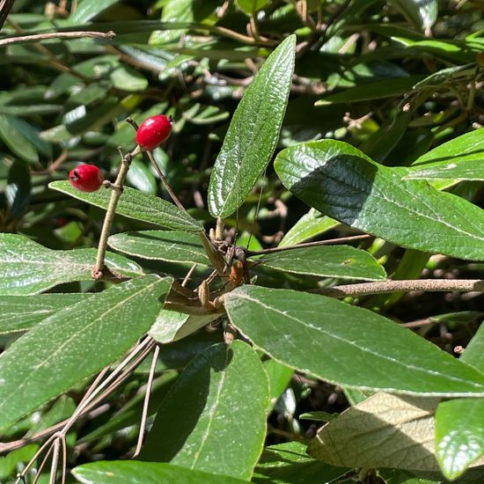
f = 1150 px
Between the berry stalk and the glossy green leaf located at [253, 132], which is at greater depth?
The glossy green leaf.

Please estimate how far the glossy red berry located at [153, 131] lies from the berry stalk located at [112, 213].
2.8cm

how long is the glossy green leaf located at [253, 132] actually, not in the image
I'd put the glossy green leaf located at [253, 132] at 4.7cm.

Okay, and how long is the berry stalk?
It comes to about 2.8cm.

